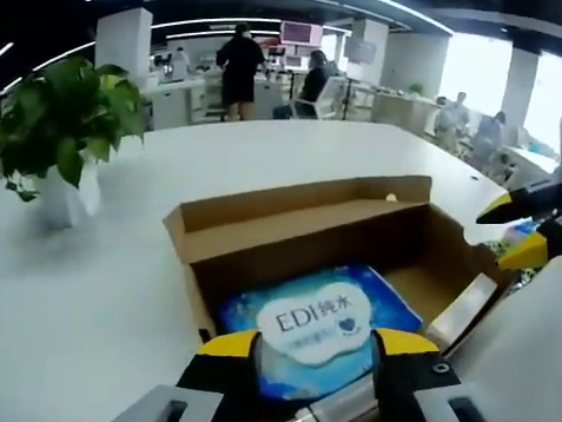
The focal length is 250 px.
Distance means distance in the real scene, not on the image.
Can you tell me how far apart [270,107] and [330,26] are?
4.629m

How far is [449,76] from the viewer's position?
12.219ft

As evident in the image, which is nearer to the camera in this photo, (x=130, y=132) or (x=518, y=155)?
(x=130, y=132)

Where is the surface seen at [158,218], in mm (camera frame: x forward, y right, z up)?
(381, -207, -11)

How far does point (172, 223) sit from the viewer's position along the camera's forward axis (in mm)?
209

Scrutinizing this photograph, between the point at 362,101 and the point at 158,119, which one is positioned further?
the point at 362,101

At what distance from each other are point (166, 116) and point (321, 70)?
1818 millimetres

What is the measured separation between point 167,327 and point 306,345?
148 mm

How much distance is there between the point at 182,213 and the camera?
0.319m

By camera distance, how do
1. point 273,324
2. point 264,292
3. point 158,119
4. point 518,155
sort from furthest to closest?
point 158,119, point 518,155, point 264,292, point 273,324

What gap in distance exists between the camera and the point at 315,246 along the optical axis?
0.761 ft

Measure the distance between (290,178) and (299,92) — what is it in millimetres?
2447

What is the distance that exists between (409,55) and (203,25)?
16.640 ft

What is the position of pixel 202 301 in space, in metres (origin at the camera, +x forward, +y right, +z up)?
(0.174, -0.062, -0.067)

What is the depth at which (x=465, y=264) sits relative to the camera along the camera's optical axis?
23.1cm

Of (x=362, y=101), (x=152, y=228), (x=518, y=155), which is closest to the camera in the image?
(x=152, y=228)

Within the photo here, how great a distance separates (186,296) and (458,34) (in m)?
6.083

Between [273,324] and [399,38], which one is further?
[399,38]

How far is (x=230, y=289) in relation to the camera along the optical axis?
21.4cm

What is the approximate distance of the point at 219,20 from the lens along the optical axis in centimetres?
464.7

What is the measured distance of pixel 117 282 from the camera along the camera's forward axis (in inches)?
10.44

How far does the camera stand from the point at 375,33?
4.624 metres

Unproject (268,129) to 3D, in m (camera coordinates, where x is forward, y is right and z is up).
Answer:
(0.829, -0.050, 0.282)
